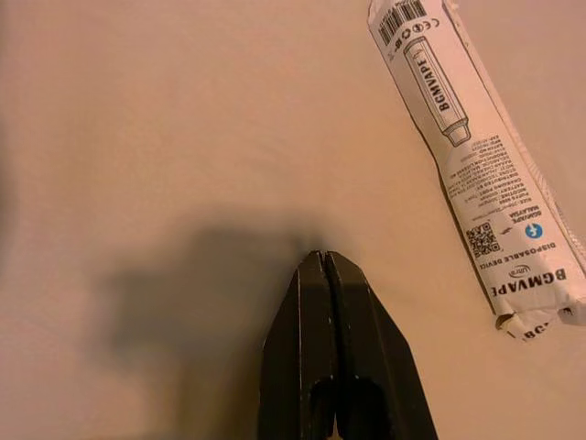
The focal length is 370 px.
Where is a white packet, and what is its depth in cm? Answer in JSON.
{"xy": [529, 260], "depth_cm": 10.5}
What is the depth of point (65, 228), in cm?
9.4
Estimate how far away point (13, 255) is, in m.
0.090
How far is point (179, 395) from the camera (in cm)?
8.8
